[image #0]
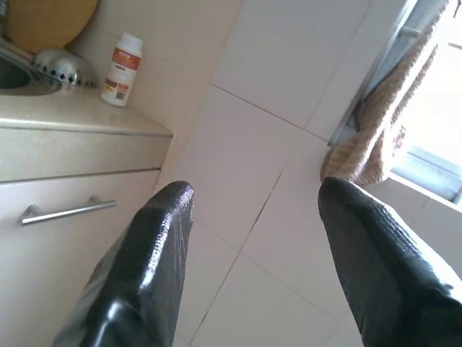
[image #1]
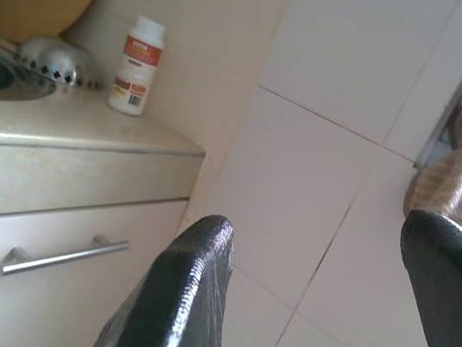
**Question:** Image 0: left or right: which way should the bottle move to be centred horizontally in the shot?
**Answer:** right

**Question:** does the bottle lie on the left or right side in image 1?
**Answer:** left

